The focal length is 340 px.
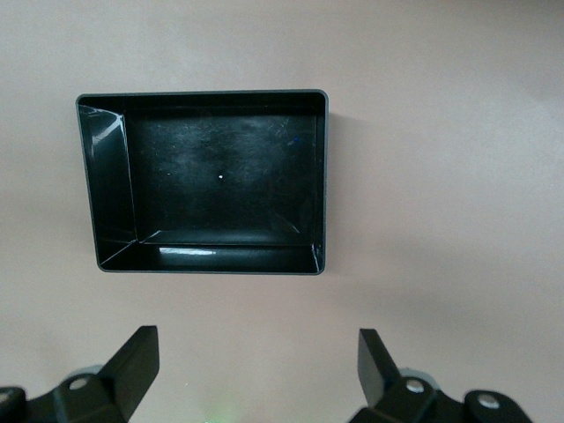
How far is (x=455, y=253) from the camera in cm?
55.2

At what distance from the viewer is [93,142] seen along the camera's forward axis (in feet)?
1.53

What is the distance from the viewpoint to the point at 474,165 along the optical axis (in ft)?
1.71

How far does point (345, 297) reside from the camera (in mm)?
577

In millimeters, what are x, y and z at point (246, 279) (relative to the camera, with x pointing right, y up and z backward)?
(-64, -114, -580)

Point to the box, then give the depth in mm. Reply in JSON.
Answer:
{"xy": [220, 194], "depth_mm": 551}

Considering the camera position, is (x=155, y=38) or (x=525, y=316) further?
(x=525, y=316)

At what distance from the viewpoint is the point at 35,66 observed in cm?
52.4

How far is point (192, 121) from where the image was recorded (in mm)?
529

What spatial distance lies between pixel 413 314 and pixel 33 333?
2.246 feet

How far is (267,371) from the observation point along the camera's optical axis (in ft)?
2.01

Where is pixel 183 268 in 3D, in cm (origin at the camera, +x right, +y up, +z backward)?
(-14.1, -7.8, -47.8)

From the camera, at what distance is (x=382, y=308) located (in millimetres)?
578

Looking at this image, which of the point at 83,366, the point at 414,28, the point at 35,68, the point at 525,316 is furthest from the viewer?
the point at 83,366

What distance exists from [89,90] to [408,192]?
0.53m

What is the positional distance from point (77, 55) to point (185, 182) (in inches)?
9.90

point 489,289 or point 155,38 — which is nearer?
point 155,38

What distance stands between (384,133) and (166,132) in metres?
0.34
